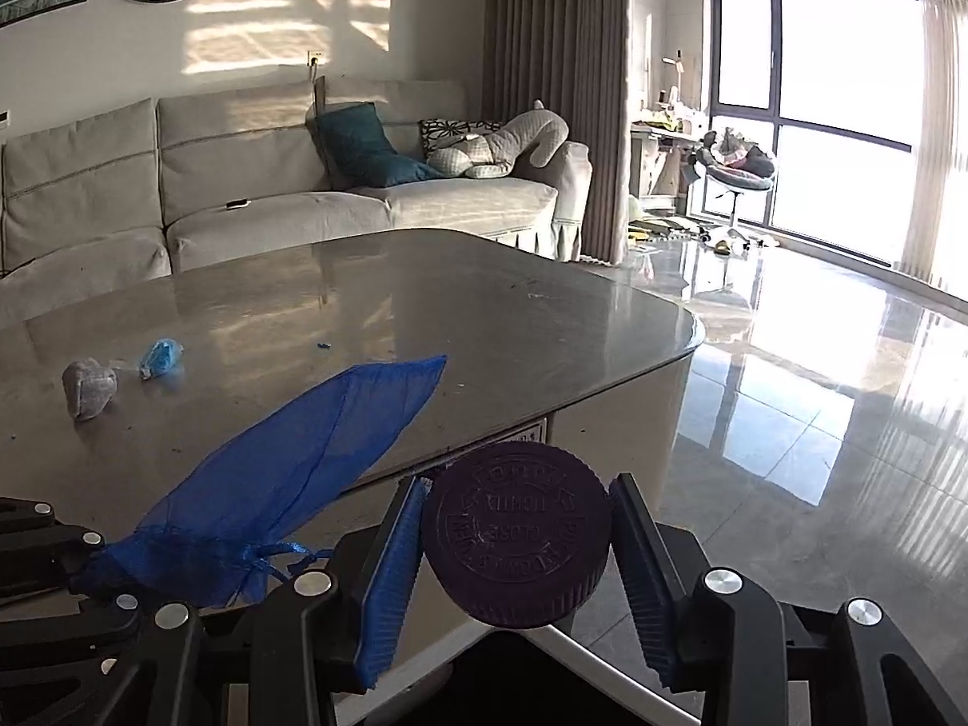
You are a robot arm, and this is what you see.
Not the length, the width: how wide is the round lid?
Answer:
3.9 cm
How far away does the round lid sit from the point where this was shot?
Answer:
10.1 cm
